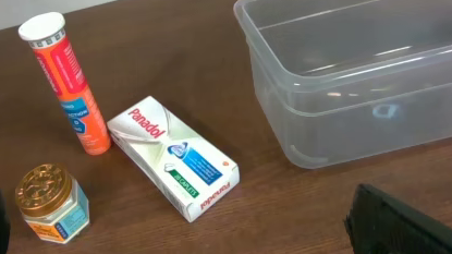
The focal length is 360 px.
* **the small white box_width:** 2.0 inches.
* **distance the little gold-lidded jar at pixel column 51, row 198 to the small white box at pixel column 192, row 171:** 4.0 inches.
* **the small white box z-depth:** 10.5 inches.
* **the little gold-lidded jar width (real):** 2.2 inches.
